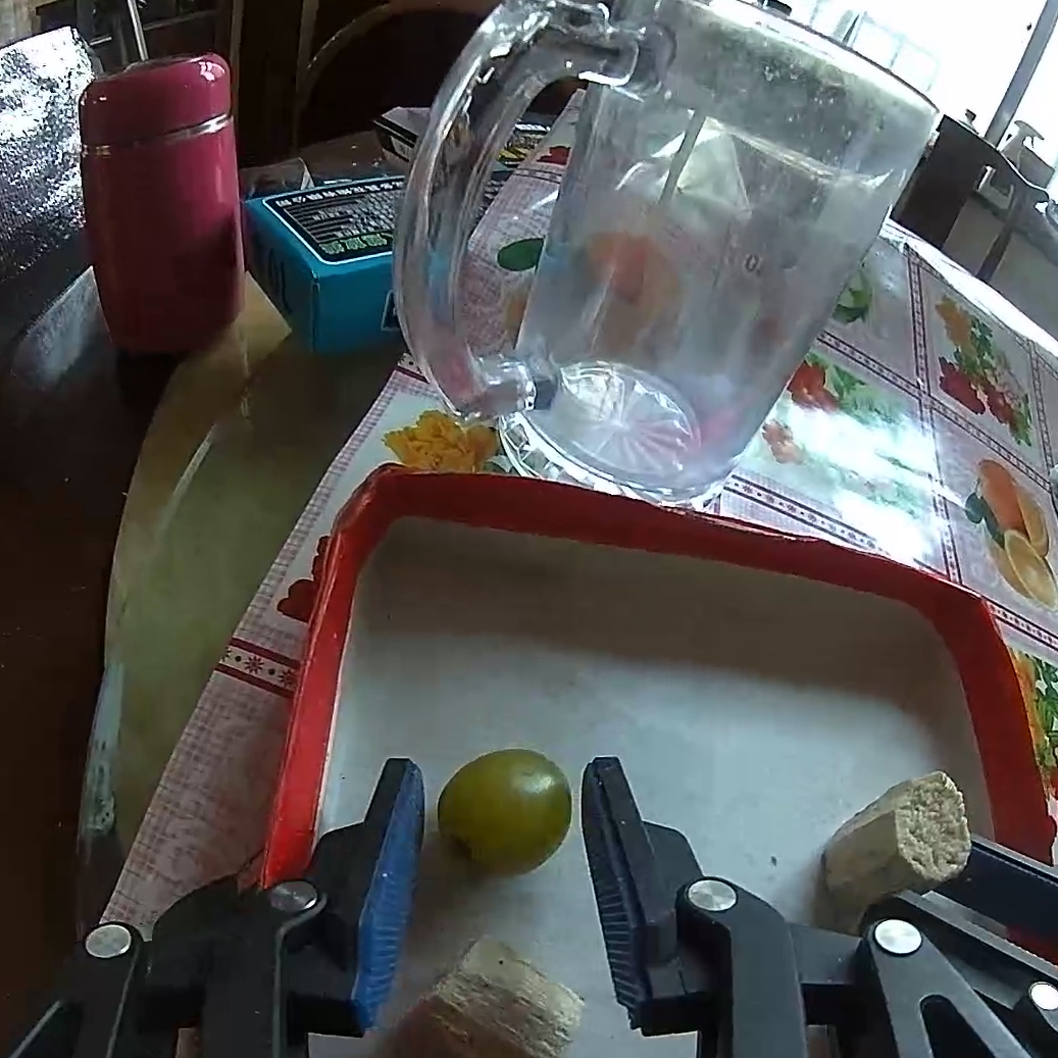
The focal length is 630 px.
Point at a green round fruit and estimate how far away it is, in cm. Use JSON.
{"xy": [506, 808], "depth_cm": 11.4}
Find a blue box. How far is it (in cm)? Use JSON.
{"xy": [318, 246], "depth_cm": 18.7}
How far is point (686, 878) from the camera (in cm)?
8.5
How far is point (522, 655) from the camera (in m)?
0.154
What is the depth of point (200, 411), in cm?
22.3
